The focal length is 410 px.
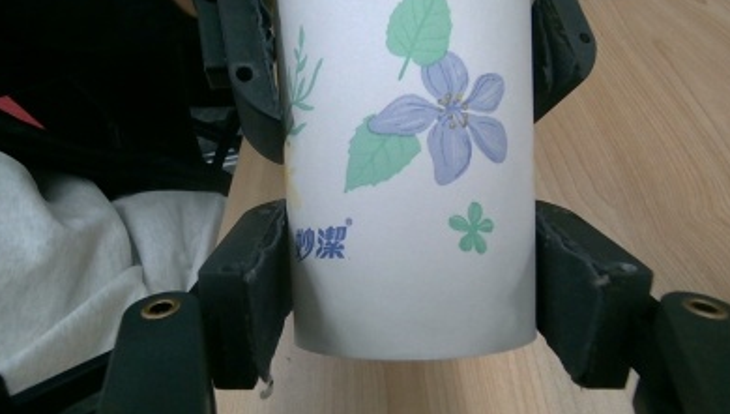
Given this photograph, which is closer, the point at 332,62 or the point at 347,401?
the point at 332,62

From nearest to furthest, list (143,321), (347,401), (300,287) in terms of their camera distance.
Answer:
1. (143,321)
2. (300,287)
3. (347,401)

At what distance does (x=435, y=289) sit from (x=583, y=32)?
7.8 centimetres

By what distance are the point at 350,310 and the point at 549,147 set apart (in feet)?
0.785

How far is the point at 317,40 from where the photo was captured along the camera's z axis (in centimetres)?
7.7

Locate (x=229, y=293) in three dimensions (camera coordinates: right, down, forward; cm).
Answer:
(-2.2, 1.4, 6.6)

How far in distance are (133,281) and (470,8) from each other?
27.1cm

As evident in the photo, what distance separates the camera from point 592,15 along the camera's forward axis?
353mm

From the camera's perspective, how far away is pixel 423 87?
7.3 centimetres

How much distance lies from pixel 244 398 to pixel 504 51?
0.209 m

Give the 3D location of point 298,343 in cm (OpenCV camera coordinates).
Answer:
(-1.4, 2.9, 8.7)

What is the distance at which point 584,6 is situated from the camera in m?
0.365

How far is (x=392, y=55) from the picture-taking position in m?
0.073

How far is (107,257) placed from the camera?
0.275 m

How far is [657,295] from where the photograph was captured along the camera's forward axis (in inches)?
7.69

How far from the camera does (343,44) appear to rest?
7.5 cm

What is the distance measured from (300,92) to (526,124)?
4.6 cm

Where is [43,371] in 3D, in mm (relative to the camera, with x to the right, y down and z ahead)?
(-165, 85, 210)

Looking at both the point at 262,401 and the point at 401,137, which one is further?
the point at 262,401

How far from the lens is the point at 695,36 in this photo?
305 millimetres

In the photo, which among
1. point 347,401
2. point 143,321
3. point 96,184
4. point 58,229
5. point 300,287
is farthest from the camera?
point 96,184

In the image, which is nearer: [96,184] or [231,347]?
[231,347]

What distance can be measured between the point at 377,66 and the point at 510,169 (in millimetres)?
32
